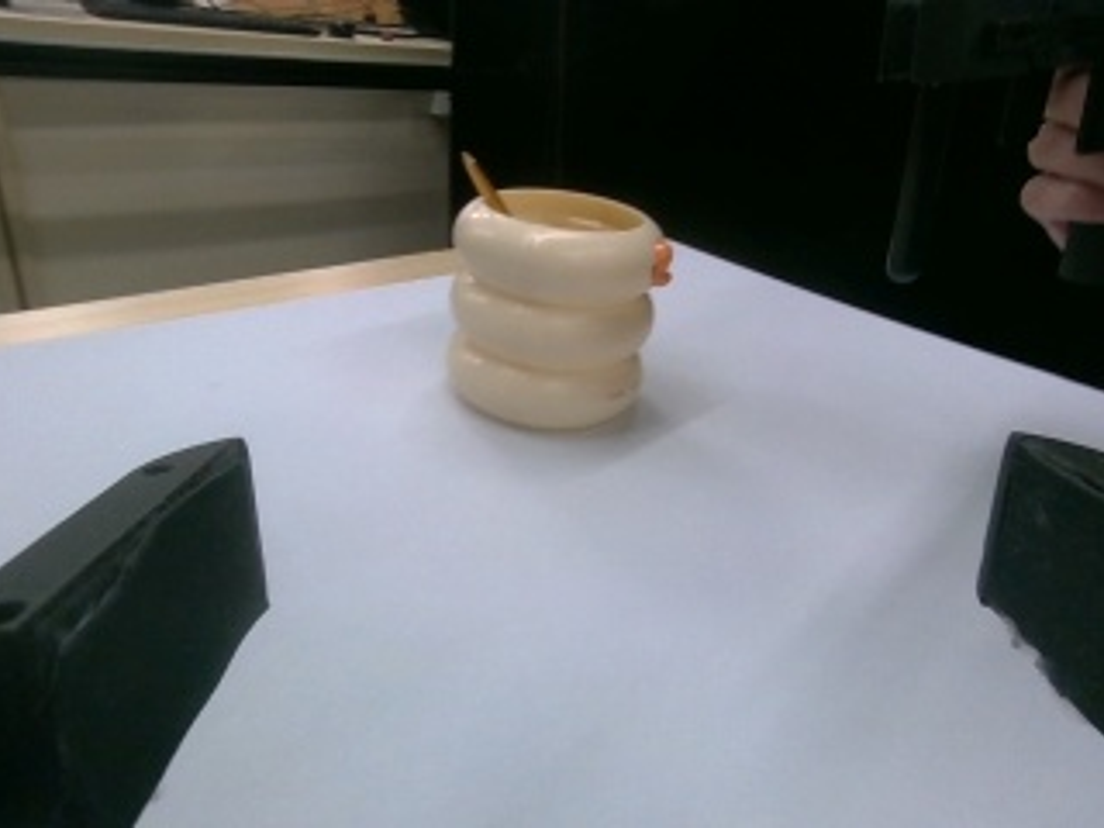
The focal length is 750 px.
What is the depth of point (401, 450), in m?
0.339
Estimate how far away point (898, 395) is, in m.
0.459
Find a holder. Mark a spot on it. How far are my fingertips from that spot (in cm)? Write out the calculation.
Where the fingertips would meet: at (609, 464), depth ≈ 11.4 cm
Holder: at (553, 312), depth ≈ 33.6 cm
Ahead = object depth − fingertip depth = 33.6 − 11.4 = 22.2 cm
Right of the fingertips ≈ -0.6 cm
Down from the fingertips ≈ -5.4 cm
Total distance = √(ahead² + right² + down²) = √(22.2² + (-0.6)² + (-5.4)²) = 22.9 cm
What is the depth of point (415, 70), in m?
1.324
